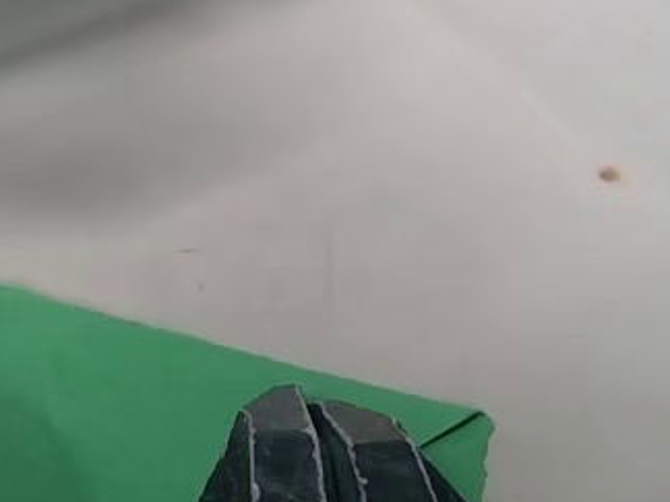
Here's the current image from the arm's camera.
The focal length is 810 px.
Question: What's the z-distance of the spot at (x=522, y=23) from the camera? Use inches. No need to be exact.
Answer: 7 in from the camera.

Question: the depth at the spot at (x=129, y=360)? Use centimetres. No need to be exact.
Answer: Its depth is about 12 cm.

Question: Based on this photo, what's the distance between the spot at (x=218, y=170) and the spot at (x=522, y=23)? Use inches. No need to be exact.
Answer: About 3 in, straight-line.

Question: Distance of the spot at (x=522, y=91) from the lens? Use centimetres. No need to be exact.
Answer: About 16 cm from the camera.

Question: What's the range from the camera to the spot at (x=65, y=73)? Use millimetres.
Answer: Looks like 150 mm.

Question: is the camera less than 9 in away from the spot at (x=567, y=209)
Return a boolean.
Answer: true

